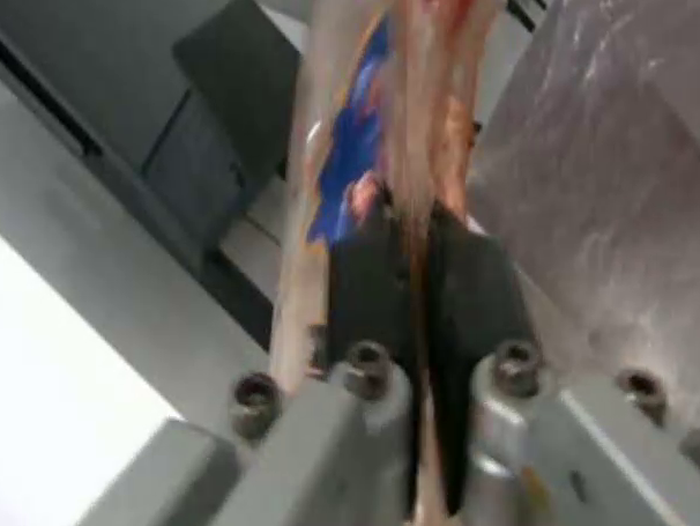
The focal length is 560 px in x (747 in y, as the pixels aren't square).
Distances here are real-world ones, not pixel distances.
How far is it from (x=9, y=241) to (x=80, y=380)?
17.9 cm

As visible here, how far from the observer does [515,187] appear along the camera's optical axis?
0.279 meters

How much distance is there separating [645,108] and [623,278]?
6.8cm

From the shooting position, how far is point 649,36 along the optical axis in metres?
0.263

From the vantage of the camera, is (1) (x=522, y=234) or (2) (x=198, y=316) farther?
(2) (x=198, y=316)

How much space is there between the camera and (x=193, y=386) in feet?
2.911

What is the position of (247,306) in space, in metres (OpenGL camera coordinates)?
(-0.162, -0.051, -0.897)

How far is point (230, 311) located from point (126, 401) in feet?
0.586

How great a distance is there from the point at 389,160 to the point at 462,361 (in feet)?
0.152

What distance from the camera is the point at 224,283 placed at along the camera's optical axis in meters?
0.887

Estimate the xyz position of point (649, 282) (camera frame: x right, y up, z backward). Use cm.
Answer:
(16.2, -0.8, -30.4)

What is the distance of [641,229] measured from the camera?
11.80 inches

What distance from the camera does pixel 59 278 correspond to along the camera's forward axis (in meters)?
0.823

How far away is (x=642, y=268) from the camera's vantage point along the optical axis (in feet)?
0.995

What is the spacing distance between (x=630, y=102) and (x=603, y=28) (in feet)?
0.117

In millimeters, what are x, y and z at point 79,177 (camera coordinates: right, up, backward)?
(-458, 109, -952)

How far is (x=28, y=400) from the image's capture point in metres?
0.864

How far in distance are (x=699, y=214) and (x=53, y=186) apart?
898 millimetres

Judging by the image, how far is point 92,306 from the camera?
2.745 ft
